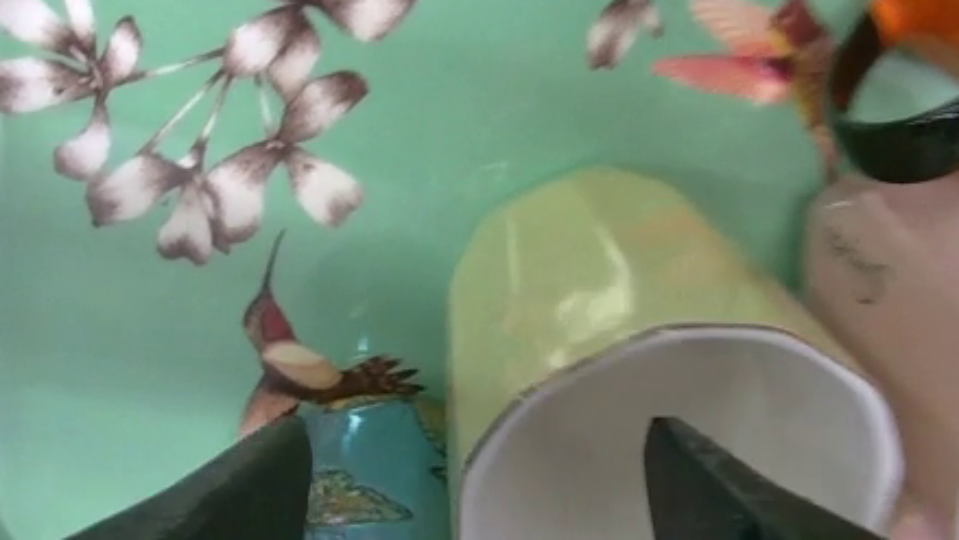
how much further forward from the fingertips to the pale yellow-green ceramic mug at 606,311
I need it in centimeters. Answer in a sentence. Projected onto the approach axis, the distance from the fingertips to the pale yellow-green ceramic mug at 606,311 comes to 1.7 cm.
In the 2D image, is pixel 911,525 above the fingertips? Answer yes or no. No.
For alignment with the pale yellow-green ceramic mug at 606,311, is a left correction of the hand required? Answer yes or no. no
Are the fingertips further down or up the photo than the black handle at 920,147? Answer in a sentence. The fingertips are further down in the photo.
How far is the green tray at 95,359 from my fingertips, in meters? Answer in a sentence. Measured from the fingertips, the green tray at 95,359 is 0.161 m away.
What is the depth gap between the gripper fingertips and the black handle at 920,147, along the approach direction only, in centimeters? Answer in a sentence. For the fingertips to be even with the black handle at 920,147, the arm must advance 5.5 cm.
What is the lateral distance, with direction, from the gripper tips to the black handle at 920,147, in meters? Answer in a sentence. To line the gripper up with the black handle at 920,147, it needs to move 0.090 m right.
